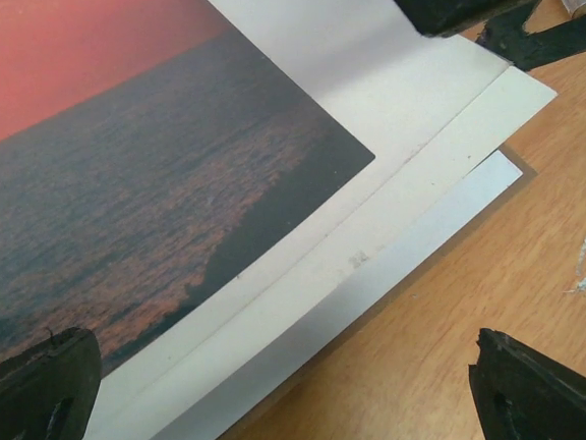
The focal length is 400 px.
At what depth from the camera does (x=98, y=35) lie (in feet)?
0.66

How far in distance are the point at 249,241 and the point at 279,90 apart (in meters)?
0.08

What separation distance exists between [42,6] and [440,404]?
26.8cm

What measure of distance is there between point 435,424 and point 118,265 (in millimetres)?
135

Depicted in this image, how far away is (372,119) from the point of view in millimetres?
145

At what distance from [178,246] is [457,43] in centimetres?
13.0

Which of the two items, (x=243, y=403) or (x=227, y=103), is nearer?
(x=243, y=403)

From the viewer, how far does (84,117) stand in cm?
18.2

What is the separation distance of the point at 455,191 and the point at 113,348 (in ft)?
0.52

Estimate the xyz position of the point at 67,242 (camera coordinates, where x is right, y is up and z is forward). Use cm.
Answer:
(-9.1, -0.9, 15.8)

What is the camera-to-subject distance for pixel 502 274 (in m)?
0.17

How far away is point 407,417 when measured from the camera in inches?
5.79

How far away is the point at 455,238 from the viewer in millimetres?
177

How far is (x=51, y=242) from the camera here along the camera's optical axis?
0.16 metres

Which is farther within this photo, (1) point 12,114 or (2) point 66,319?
(1) point 12,114

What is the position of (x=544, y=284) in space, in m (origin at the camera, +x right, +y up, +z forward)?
(0.108, -0.028, 0.173)

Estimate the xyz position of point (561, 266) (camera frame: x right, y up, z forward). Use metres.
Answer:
(0.118, -0.020, 0.178)

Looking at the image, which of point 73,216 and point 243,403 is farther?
point 73,216

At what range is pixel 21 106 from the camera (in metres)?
0.18

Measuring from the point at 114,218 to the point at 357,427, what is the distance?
0.12m

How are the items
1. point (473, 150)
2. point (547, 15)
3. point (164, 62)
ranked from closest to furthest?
point (473, 150)
point (164, 62)
point (547, 15)

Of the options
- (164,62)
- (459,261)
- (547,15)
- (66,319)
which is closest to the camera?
(66,319)

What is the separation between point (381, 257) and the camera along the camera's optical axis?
0.560 ft
